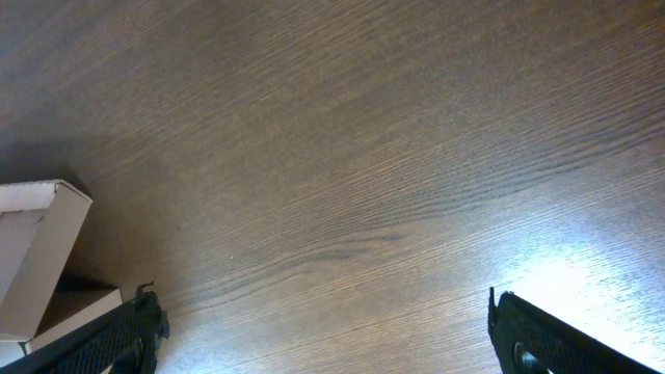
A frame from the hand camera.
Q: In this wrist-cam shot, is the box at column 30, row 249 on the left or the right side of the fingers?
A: left
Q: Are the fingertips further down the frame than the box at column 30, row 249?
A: yes
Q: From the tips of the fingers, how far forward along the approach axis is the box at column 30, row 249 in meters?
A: 0.177
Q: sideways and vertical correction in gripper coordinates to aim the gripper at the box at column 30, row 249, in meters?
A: 0.271 to the left, 0.107 down
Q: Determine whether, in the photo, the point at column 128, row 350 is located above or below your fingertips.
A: below
